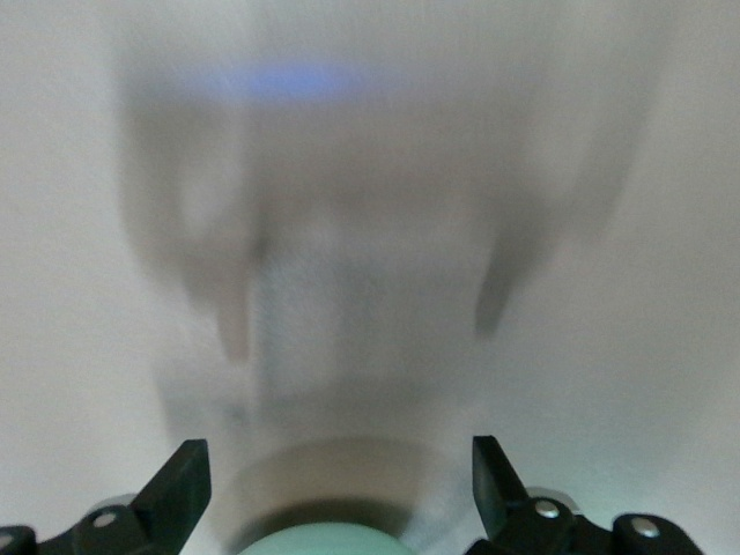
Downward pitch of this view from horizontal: 60°
